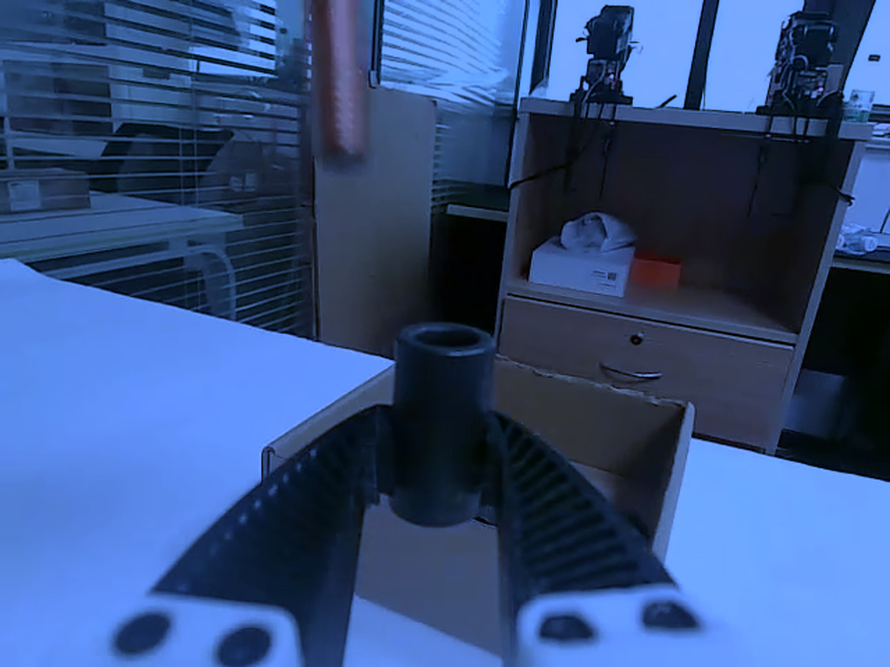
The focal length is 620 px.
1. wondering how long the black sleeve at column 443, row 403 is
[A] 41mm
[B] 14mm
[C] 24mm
[A]
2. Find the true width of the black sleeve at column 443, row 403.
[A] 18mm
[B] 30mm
[A]
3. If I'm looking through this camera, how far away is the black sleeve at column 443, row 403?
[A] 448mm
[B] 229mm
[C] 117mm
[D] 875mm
[C]
